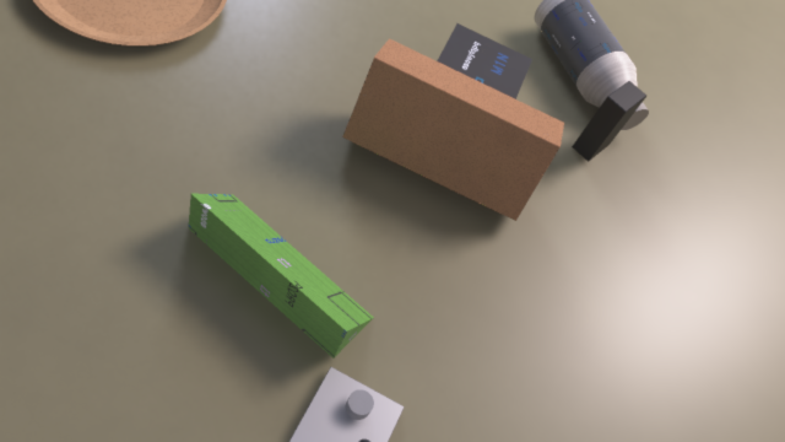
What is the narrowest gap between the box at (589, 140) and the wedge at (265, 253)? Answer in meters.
Around 0.273 meters.
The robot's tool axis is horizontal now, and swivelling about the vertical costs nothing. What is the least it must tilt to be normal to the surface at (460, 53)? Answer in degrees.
Around 90°.
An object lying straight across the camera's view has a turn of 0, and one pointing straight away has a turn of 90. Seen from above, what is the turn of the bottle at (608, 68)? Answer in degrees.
Around 67°.
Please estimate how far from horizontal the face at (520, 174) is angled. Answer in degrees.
Around 70°.
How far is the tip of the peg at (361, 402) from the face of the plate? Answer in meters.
Around 0.010 meters.
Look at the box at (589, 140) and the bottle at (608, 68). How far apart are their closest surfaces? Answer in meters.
Around 0.004 meters.
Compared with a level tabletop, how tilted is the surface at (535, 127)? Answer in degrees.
Around 19°.
